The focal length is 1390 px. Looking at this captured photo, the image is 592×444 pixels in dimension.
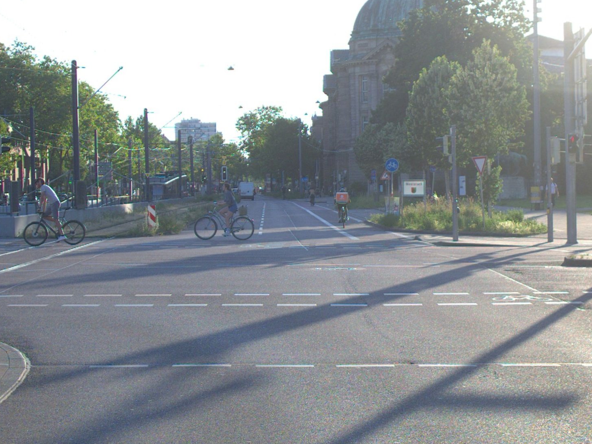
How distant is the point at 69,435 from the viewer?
868 cm

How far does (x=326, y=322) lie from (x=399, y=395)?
18.7 feet

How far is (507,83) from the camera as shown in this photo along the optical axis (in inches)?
2163

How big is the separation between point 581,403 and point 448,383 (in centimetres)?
123

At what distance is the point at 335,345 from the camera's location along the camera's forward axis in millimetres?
13615

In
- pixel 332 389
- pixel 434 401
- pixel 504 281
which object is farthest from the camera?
pixel 504 281

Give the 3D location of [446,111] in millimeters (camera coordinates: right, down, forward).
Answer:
(7472, -5485, 69021)

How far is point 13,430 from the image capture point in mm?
8993

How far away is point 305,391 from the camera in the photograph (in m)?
10.6

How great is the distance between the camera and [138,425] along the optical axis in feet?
29.8

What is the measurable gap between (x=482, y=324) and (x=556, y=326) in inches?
37.1

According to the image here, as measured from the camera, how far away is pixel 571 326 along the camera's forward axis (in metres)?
15.5

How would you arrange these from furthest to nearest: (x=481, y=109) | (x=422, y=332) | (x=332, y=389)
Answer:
(x=481, y=109), (x=422, y=332), (x=332, y=389)

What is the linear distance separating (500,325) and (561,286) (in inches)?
234

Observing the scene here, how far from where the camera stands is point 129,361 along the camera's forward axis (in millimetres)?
12479

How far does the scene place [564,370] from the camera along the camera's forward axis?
11819 mm

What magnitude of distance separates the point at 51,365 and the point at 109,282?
34.1ft

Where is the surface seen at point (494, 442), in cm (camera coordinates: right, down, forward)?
(123, 136, 865)

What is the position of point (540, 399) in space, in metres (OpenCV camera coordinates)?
(1.79, 1.29, 10.15)

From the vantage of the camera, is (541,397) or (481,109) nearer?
(541,397)

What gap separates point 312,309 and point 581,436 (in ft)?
30.6

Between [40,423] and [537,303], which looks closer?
[40,423]

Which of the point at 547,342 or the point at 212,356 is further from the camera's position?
the point at 547,342
